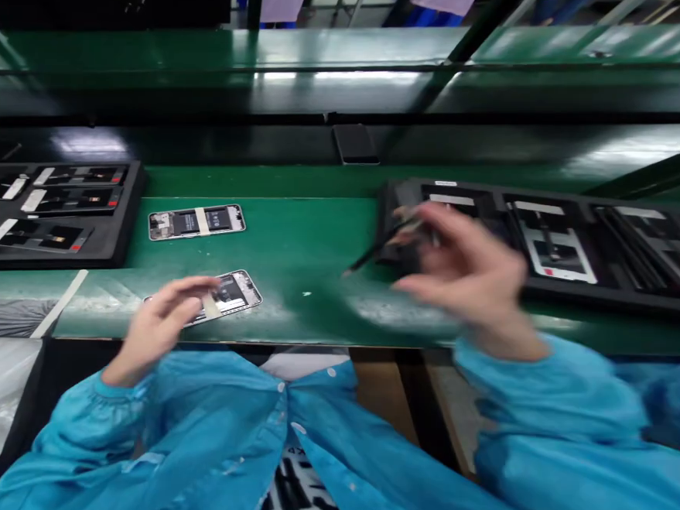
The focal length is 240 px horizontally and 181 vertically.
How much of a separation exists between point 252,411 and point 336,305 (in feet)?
0.738

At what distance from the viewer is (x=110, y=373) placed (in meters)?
0.177

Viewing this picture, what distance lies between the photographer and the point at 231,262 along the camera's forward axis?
0.365m

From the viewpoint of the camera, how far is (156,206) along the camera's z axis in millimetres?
357

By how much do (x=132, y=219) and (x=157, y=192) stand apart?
0.097m

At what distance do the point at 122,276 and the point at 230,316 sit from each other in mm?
202

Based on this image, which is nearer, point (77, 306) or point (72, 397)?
point (72, 397)

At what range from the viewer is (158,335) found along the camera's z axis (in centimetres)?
18.8

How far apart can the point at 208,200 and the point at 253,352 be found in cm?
48.4

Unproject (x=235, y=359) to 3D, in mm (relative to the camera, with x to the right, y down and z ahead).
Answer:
(-197, 286, 456)

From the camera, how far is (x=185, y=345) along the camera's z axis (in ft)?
1.561

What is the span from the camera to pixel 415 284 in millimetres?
228

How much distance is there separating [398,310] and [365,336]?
7.1cm

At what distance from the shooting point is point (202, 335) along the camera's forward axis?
303mm

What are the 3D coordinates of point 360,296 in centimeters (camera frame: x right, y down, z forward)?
(2.6, 8.4, 41.5)

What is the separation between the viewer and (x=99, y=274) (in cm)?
27.6

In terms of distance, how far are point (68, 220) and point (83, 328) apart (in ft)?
0.818

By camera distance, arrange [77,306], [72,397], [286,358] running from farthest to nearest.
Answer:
1. [286,358]
2. [77,306]
3. [72,397]

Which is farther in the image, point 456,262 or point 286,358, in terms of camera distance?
point 286,358

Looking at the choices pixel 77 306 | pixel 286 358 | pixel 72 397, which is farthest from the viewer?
pixel 286 358

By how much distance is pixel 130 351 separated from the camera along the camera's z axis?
0.182 meters

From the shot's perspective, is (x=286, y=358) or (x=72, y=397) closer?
(x=72, y=397)

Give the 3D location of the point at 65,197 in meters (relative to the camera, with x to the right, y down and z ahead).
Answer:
(-0.454, -0.141, 0.270)
